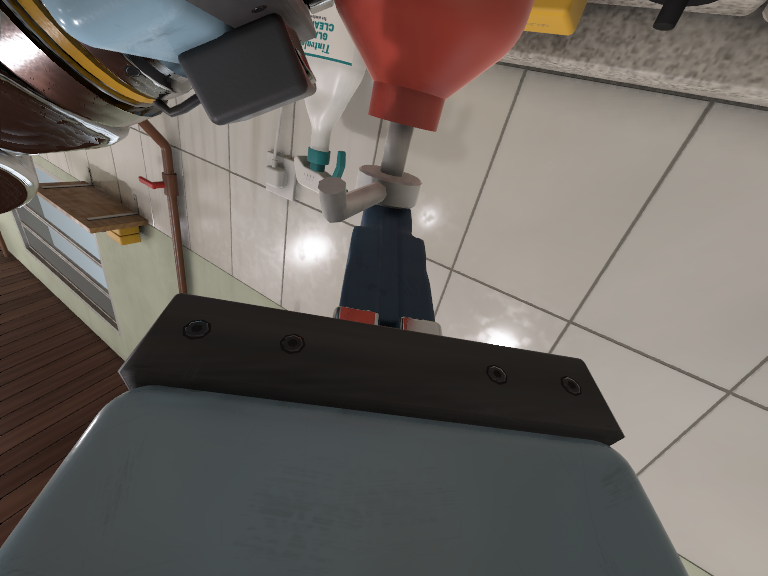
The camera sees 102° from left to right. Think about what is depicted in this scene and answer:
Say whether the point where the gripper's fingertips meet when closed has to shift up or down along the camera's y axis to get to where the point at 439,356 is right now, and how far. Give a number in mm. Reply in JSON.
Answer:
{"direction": "down", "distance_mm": 45}

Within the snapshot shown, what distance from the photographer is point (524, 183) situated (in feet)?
1.474

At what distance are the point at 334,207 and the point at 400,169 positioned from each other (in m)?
0.053

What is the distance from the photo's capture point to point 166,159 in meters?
0.839

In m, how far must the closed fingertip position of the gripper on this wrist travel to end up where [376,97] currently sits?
0.054

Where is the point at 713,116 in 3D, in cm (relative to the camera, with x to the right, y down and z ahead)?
(35.5, -18.5, 33.7)

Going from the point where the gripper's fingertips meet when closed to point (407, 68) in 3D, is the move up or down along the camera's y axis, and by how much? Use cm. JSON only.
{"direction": "up", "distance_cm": 3.9}

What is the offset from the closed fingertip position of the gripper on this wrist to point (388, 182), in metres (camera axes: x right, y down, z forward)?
(0.002, -0.010, -0.028)

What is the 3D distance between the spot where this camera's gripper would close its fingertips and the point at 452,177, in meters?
0.393

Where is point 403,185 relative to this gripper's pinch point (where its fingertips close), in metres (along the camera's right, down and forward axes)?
(0.008, -0.010, -0.027)

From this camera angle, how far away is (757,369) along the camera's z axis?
15.26 inches

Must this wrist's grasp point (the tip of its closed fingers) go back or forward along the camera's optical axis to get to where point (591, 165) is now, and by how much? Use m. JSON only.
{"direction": "forward", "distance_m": 0.253}

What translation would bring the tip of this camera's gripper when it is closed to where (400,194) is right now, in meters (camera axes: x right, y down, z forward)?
(0.007, -0.007, -0.025)

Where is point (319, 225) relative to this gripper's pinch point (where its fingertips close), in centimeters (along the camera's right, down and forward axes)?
(-13.9, -10.4, 52.6)

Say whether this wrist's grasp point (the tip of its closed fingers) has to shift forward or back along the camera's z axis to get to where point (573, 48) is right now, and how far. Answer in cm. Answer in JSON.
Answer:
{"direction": "forward", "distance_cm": 18.6}

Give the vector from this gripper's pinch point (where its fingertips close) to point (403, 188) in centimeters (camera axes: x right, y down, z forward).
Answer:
(0.8, -0.9, -2.6)

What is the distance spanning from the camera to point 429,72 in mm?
100

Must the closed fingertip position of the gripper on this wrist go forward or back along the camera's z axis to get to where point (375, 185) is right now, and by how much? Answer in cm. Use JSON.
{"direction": "back", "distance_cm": 3.3}
